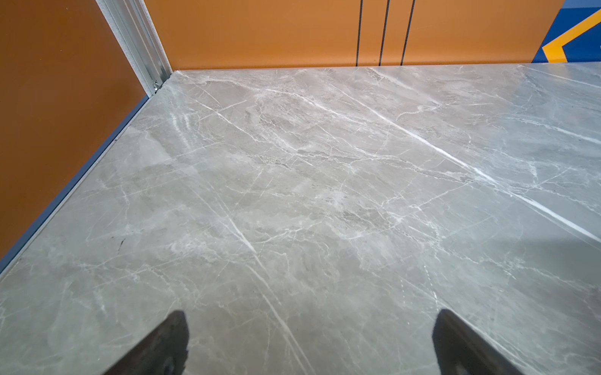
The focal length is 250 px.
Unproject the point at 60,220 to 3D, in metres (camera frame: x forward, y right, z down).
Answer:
(0.241, -0.212, 0.027)

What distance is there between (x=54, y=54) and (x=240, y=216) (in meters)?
0.285

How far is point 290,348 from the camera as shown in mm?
157

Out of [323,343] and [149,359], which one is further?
[323,343]

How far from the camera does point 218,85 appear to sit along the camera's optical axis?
0.380 metres

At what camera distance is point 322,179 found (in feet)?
0.790

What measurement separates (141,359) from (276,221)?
0.478 feet

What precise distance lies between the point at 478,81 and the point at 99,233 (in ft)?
1.530

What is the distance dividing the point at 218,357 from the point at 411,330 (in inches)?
4.66

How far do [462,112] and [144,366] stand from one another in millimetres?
347

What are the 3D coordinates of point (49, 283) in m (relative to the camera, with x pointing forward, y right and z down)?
(0.201, -0.183, 0.066)

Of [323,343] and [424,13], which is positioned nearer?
[323,343]

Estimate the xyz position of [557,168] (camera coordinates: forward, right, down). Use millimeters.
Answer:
(224, 243, -17)

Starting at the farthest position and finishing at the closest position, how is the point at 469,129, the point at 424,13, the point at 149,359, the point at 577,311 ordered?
the point at 424,13 → the point at 469,129 → the point at 577,311 → the point at 149,359

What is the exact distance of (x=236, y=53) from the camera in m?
0.419

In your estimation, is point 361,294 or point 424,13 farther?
point 424,13

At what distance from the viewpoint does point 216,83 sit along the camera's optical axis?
38.5 centimetres

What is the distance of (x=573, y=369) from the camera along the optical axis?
0.439 ft

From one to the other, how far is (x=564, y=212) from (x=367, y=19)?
328mm

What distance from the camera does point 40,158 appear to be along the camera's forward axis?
28.6cm

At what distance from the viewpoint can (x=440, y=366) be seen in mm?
91

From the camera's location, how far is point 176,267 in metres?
0.198

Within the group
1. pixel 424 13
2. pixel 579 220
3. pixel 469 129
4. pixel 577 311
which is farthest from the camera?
pixel 424 13
